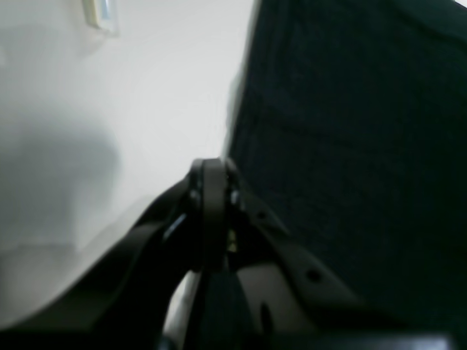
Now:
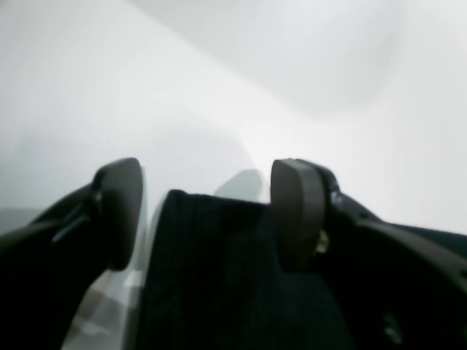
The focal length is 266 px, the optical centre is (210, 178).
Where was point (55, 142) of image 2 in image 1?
out of view
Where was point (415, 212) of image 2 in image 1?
out of view
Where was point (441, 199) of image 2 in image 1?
out of view
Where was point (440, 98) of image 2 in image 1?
out of view
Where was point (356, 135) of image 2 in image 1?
out of view
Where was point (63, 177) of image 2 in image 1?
out of view
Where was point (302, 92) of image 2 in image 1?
out of view
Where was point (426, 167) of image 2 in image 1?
out of view
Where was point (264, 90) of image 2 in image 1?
out of view
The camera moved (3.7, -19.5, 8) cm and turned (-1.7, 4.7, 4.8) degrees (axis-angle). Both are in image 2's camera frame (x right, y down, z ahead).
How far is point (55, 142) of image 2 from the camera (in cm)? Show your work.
Same point in image 1: out of view, so can't triangulate
Estimated depth ≈ 11.9 cm
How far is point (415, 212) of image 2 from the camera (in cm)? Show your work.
Same point in image 1: out of view, so can't triangulate
Estimated depth ≈ 12.8 cm
